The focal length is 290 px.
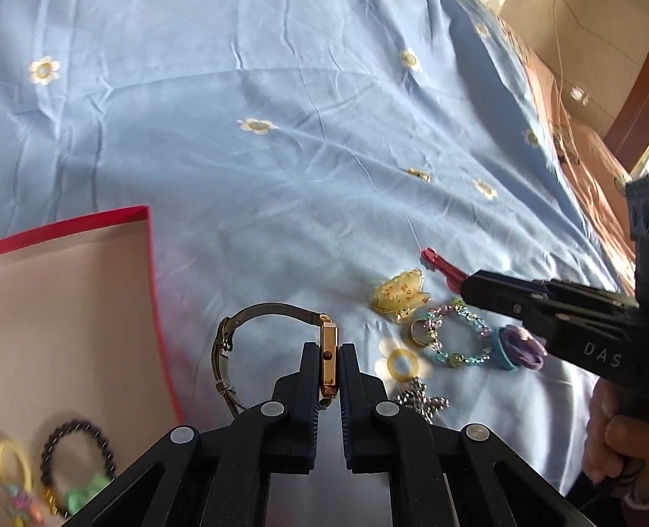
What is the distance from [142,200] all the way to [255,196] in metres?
0.107

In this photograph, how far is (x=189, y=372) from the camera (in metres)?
0.158

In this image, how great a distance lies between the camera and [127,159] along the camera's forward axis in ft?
0.809

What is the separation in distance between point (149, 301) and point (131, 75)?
1.070 ft

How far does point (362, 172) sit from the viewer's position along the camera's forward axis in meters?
0.311

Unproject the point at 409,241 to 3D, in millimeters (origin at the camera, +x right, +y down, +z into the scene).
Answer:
(79, -21, 265)

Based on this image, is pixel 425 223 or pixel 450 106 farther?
pixel 450 106

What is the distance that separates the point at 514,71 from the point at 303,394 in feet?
2.607

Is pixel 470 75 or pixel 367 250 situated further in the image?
pixel 470 75

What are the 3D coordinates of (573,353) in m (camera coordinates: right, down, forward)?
(0.105, 0.036, 0.086)

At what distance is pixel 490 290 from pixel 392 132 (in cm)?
33.5

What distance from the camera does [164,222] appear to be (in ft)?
0.736

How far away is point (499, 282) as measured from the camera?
152 millimetres

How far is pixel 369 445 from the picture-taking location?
0.067 metres

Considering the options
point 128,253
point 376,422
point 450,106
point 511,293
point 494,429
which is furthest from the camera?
point 450,106

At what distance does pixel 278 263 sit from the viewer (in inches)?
8.83

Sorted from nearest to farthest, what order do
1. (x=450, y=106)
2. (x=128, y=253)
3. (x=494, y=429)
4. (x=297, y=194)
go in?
(x=494, y=429) < (x=128, y=253) < (x=297, y=194) < (x=450, y=106)

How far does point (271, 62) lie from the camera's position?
0.355m

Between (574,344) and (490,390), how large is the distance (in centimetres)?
11.9

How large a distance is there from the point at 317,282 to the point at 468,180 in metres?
0.318

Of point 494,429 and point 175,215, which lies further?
point 175,215

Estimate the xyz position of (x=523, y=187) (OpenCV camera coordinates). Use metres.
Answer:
(0.400, -0.160, 0.481)

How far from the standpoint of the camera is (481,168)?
45.6 cm
